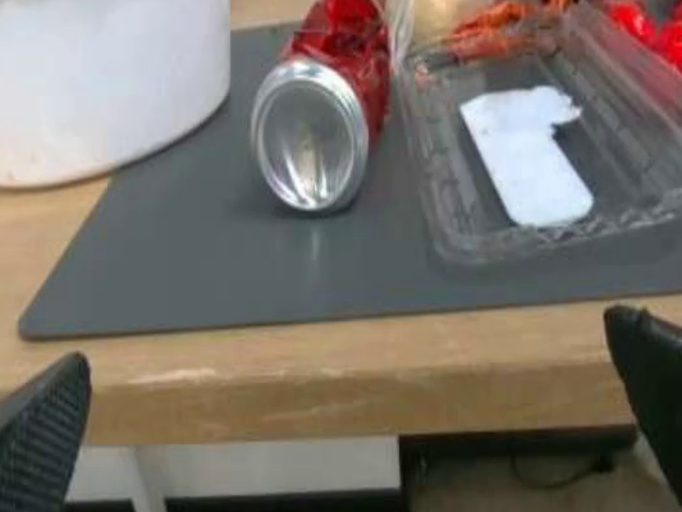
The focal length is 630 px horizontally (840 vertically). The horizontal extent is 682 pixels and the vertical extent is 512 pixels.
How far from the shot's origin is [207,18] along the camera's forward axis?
0.393m

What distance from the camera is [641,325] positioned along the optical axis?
0.369 ft

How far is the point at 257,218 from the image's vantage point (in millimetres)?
309

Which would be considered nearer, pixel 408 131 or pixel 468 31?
pixel 408 131

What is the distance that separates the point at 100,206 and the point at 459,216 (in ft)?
0.646

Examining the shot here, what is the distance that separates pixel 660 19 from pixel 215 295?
1.008 ft

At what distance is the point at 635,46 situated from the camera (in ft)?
1.068

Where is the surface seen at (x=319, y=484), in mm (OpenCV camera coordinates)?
(-41, 316, 1140)

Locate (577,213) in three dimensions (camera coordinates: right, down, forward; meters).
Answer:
(0.097, -0.013, 0.268)

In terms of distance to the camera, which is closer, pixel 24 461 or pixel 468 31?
pixel 24 461

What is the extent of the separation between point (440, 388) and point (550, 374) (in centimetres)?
3.6

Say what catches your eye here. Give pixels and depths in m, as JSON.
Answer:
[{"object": "can", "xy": [325, 104], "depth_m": 0.281}]

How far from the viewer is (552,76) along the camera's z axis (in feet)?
1.230

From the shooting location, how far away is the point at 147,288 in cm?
27.3

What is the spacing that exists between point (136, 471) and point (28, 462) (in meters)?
1.051

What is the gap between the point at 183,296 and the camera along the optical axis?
26.4cm

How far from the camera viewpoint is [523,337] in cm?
22.2

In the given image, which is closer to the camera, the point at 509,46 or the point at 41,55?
the point at 41,55
